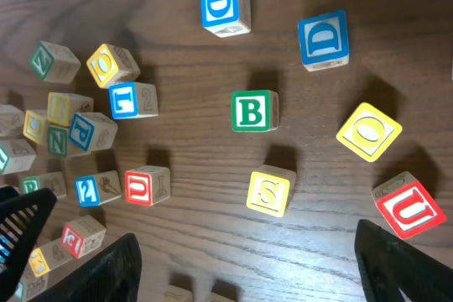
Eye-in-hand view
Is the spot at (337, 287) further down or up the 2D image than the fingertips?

down

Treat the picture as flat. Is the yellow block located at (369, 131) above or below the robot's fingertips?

above

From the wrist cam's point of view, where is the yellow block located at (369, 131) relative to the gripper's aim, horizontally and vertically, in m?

right 0.084, up 0.009

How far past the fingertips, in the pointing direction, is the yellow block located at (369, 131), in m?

0.093

